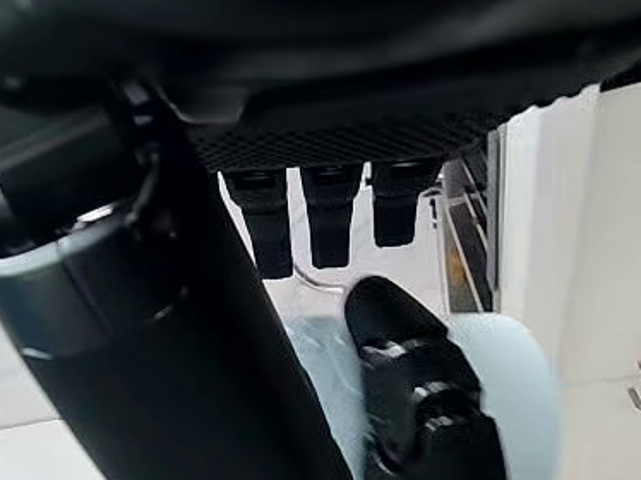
How far off is the surface at x=136, y=395 from whoever took this picture in centimeters? Write numbers in words.
Seven centimetres.
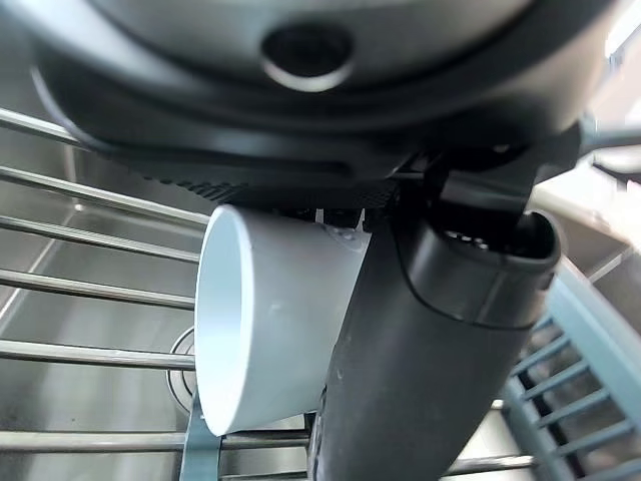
How far off is the surface at x=394, y=176 from whoever took this picture in centimeters? Write numbers in words.
Seven centimetres.
